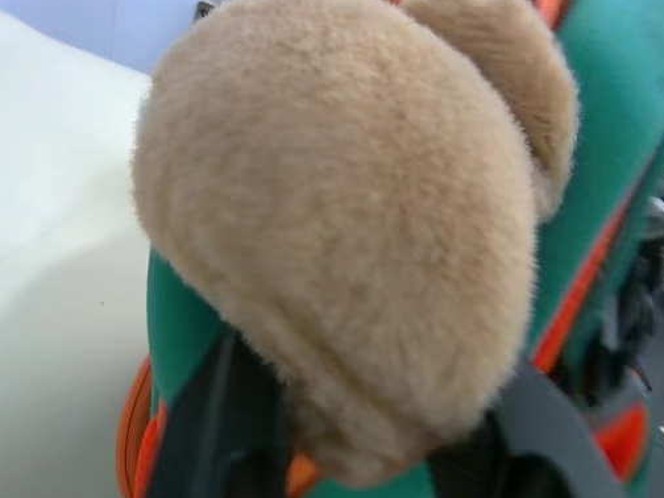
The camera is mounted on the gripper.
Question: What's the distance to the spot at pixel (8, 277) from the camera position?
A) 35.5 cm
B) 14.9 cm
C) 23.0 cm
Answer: A

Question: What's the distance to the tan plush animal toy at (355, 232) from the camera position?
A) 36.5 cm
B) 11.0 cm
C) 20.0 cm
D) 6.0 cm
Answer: D

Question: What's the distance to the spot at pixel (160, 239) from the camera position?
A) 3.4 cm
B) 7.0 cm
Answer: B

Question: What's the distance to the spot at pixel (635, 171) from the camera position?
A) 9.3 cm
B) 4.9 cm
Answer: A

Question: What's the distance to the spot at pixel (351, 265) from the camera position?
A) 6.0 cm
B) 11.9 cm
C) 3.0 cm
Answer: A

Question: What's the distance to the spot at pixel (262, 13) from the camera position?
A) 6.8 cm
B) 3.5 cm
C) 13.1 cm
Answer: A

